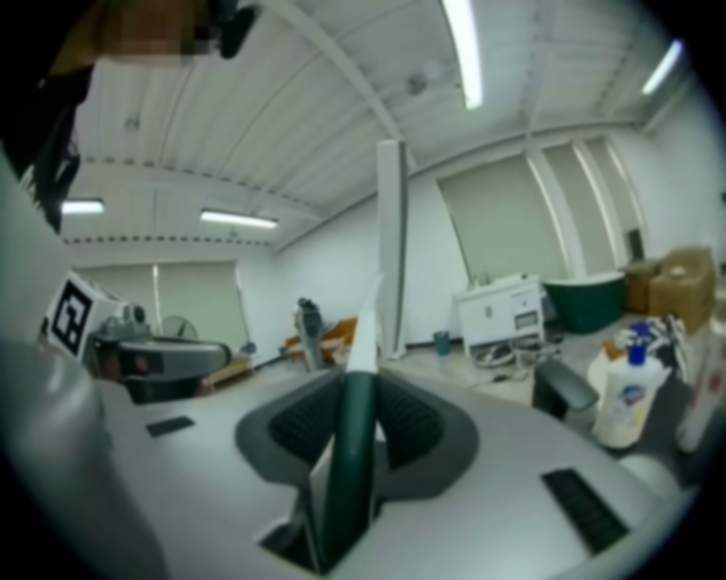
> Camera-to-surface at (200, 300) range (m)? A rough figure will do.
2.8 metres.
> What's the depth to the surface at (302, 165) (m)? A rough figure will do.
1.9 metres.
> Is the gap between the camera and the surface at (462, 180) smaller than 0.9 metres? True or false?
False.
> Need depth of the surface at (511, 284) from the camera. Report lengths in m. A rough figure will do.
1.6 metres.
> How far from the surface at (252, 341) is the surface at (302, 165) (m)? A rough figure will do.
3.6 metres.
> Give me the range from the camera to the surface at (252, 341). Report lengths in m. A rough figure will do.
3.4 metres.
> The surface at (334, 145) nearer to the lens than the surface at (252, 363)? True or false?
True.
